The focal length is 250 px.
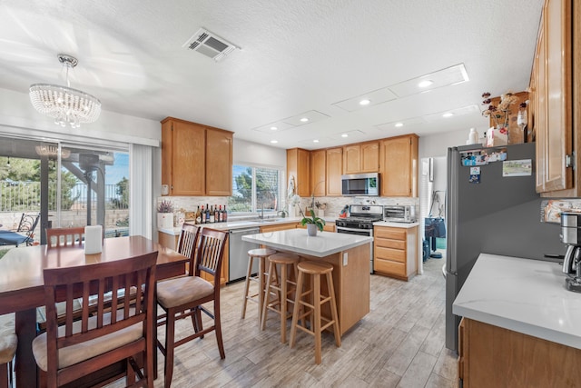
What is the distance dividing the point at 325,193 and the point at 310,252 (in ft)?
11.9

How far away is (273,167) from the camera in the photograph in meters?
5.46

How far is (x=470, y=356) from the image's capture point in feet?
3.37

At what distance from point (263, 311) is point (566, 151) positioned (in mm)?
2415

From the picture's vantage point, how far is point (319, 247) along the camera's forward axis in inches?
83.8

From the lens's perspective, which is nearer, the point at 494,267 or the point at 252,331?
the point at 494,267

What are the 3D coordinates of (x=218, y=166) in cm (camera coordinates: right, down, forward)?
(-115, -43, 400)

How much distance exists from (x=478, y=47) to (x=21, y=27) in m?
3.09

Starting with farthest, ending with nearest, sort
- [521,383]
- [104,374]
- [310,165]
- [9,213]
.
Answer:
[310,165]
[9,213]
[104,374]
[521,383]

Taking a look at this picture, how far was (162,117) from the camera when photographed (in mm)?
3488

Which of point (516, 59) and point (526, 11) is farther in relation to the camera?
point (516, 59)

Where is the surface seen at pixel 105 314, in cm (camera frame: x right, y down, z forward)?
(-124, 81, 169)

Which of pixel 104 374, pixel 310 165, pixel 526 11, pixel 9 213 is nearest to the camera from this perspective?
pixel 526 11

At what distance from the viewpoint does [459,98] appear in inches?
108

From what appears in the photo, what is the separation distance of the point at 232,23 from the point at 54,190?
2957 mm

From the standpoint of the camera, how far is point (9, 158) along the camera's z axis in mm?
2688

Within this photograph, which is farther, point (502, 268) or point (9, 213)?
point (9, 213)

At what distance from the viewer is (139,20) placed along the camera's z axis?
1560 mm

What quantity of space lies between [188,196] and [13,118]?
2.03m

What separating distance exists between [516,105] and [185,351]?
12.4 feet

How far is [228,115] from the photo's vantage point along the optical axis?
340 cm

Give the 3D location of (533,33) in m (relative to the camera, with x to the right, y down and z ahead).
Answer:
(1.58, -1.05, 1.64)

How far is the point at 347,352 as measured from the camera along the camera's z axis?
6.98ft
